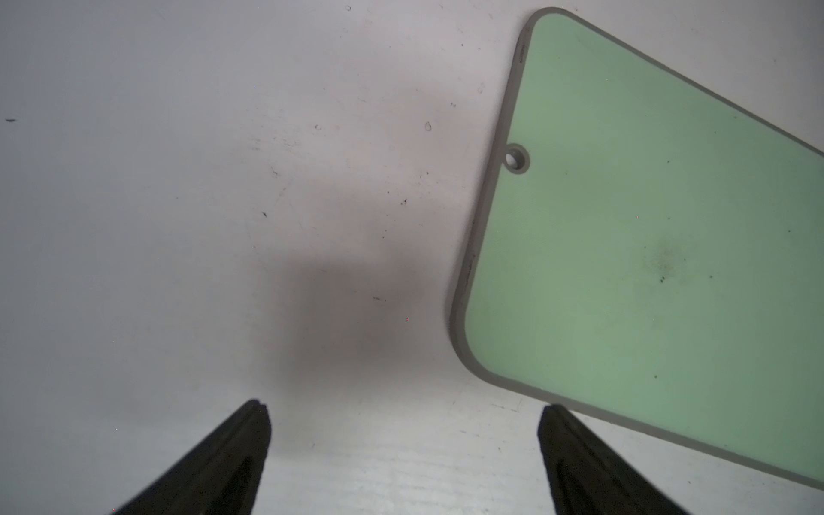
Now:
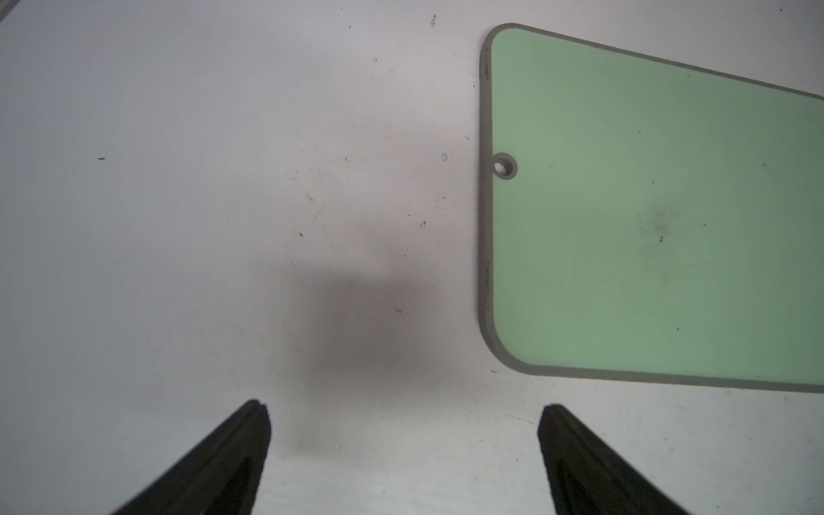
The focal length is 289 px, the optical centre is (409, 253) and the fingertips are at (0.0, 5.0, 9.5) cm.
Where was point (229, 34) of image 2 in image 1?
out of view
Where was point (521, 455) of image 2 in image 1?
[504, 443]
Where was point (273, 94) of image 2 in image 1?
[227, 45]
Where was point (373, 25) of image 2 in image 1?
out of view
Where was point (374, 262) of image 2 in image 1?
[349, 245]
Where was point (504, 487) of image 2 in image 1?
[486, 476]
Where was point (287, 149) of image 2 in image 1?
[246, 113]
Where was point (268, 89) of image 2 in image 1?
[222, 39]
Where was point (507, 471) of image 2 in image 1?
[489, 460]
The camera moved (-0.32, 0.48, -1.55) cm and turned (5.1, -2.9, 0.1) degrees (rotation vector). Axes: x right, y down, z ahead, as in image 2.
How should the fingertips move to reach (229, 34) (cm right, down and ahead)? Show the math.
Same point in image 1: out of view, so can't triangulate
Estimated depth ~ 18.9 cm
Right of the camera ~ -11.8 cm
Down from the camera ~ -13.5 cm
Offset = (right, down, depth) - fingertips = (-11.8, -13.5, 18.9) - (0.0, 5.0, 9.5) = (-11.8, -18.5, 9.4) cm
Between the fingers? no
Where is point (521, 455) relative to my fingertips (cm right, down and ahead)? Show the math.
Same point in image 1: (504, 443)
Lens distortion: small
Without the rotation = (504, 443) rotated by (-5.1, 2.9, -0.1) degrees = (528, 486)
Shift in y = 486 - 455 = 31 px
Pixels from centre = 486 - 253 = 233 px
Depth = (focal length * move down - pixels from centre * move ahead) / shift = (289 * 0.48 - 233 * (-1.55)) / 31 = (138.72 - (-361.15)) / 31 = 499.87 / 31 = 16.1 cm
Right of the camera ~ 6.3 cm
Down from the camera ~ 10.6 cm
Offset = (right, down, depth) - fingertips = (6.3, 10.6, 16.1) - (0.0, 5.0, 9.5) = (6.3, 5.6, 6.6) cm
Between the fingers? no
